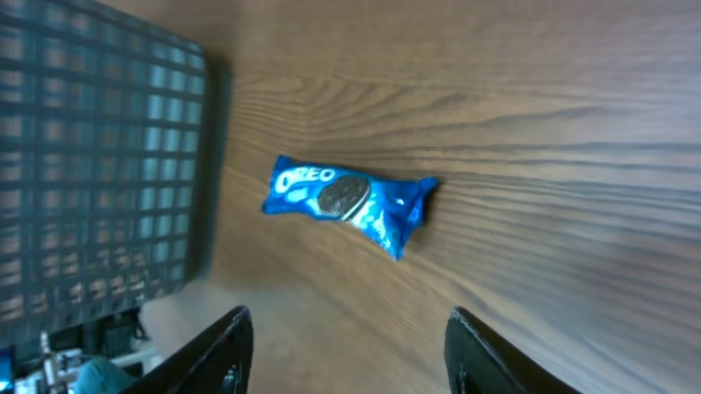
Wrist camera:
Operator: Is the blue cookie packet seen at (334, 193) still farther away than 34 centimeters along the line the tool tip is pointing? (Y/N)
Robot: N
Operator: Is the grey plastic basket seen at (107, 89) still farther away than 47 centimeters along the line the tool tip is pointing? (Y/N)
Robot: N
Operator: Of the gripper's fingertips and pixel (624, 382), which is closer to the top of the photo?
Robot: The gripper's fingertips are nearer the top of the photo than pixel (624, 382).
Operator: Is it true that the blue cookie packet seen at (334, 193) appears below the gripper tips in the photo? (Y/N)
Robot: N.
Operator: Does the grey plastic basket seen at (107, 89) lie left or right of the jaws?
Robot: My answer: left.
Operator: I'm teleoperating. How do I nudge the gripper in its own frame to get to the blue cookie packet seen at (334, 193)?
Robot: Measured from the fingertips in the gripper's frame, the blue cookie packet seen at (334, 193) lies 1.0 centimeters left, 3.7 centimeters down and 17.0 centimeters forward.
